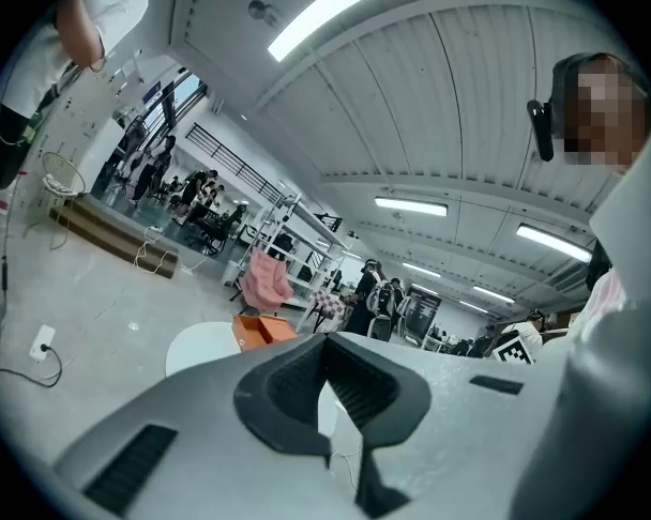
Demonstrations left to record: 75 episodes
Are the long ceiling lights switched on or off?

Switched on

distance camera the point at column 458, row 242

approx. 2.99 m

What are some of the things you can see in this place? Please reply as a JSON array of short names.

["pink chair", "white round table", "orange object", "ceiling lights", "people", "black-and-white square marker", "cables", "steps", "railing", "gripper"]

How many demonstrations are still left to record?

75 episodes

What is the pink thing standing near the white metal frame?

It is a pink chair.

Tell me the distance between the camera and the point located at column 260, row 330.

approx. 0.60 m

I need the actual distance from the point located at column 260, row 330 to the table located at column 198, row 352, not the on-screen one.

approx. 0.28 m

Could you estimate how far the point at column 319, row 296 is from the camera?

approx. 2.37 m

